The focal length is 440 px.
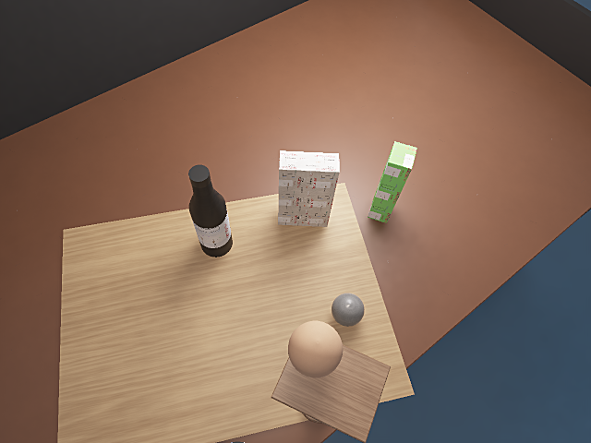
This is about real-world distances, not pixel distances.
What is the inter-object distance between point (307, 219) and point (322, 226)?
0.041 metres

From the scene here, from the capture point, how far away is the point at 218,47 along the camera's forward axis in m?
1.107

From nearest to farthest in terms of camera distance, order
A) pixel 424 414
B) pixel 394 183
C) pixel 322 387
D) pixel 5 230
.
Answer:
pixel 322 387, pixel 394 183, pixel 5 230, pixel 424 414

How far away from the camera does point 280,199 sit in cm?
78.7

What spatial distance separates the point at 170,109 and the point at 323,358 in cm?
71.7

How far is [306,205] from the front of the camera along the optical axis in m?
0.801

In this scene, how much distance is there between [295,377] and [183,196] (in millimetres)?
477

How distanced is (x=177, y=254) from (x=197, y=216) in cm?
15.6

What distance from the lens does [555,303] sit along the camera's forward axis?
158.0 centimetres

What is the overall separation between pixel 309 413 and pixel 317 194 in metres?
0.363

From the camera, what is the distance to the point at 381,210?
0.852 m

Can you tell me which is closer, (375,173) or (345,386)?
(345,386)

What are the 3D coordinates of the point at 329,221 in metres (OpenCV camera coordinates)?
(0.067, -0.001, 0.879)

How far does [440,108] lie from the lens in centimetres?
104.0

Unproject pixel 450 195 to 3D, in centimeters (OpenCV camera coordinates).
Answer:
(32.2, -5.5, 92.3)

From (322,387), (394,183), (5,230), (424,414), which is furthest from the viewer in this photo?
(424,414)

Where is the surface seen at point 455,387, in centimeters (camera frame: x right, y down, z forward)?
(51.6, 53.4, 142.7)

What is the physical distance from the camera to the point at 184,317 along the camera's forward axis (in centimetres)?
77.3

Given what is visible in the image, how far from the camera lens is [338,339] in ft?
1.728

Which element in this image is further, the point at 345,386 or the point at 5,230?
the point at 5,230

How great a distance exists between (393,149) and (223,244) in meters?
0.339

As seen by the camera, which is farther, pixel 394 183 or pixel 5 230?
pixel 5 230

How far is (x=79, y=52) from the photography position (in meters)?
0.910
